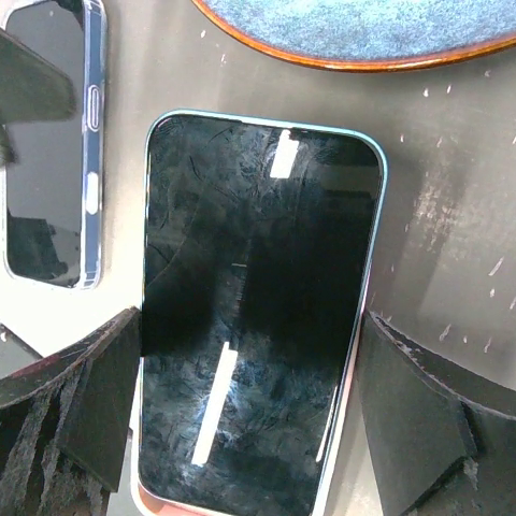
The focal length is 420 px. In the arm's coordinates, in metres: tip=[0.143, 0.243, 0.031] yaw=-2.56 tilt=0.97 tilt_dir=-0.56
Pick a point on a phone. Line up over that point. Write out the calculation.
Phone: at (260, 220)
Spot straight below the gripper: (251, 318)
Error right in the picture ~ 0.015 m
Error up in the picture ~ 0.032 m
Picture right, in the arm's axes = (cos(yaw), sin(yaw)) = (cos(-2.56), sin(-2.56)) = (-0.836, -0.549)
Picture up, in the arm's axes = (-sin(yaw), cos(yaw)) = (0.549, -0.836)
Move = error right * picture right + error up * picture up = 0.015 * (-0.836, -0.549) + 0.032 * (0.549, -0.836) = (0.005, -0.035) m
Target = tip + move = (0.143, 0.243) + (0.005, -0.035) = (0.148, 0.208) m
Distance to move = sqrt(0.005**2 + (-0.035)**2) = 0.035 m
Lined up to begin with (within 0.02 m)? 0.035 >= 0.02, so no
